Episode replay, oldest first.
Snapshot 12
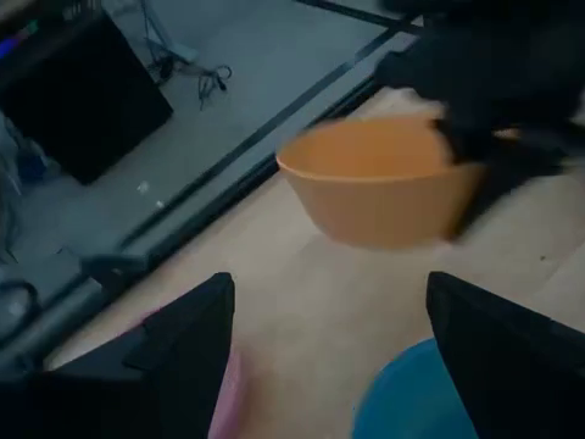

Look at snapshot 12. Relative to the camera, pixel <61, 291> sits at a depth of 1.7 metres.
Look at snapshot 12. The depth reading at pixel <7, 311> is 1.7 metres.
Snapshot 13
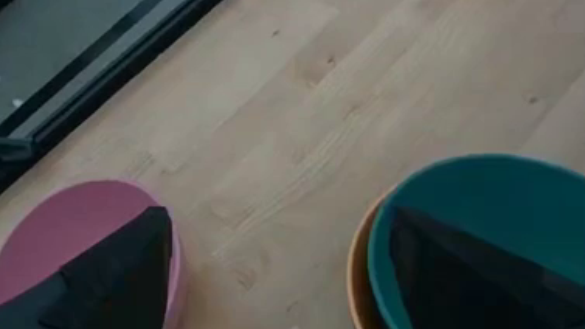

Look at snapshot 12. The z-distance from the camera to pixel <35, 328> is 1.6 metres.
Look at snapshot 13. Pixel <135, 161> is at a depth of 0.5 metres.
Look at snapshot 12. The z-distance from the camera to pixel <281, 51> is 2.2 metres.
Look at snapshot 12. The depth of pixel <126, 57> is 1.9 metres.
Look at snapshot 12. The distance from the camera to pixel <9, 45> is 1.9 metres.
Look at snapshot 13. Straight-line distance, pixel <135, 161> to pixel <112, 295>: 0.4 metres.
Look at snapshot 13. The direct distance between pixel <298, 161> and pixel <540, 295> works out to 0.4 metres.
